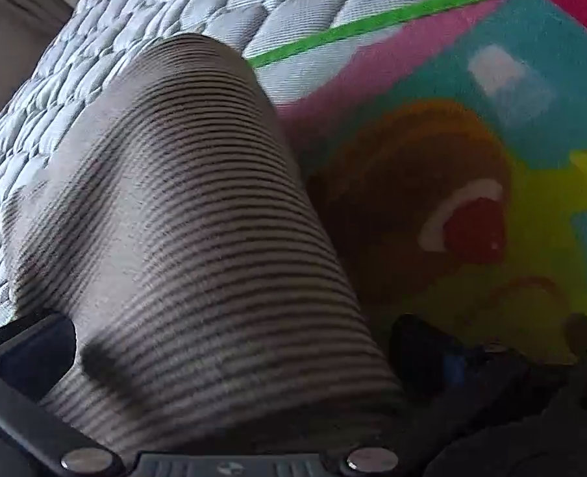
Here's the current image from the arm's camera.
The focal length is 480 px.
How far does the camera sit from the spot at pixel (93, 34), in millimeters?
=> About 585mm.
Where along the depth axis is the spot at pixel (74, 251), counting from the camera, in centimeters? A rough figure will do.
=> About 15cm.
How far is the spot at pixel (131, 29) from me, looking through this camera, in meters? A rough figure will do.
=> About 0.48m.
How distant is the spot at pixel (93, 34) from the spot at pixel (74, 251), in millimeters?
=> About 560mm.
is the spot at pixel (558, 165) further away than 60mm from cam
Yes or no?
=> Yes.
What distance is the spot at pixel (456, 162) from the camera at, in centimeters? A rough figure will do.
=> About 17cm.
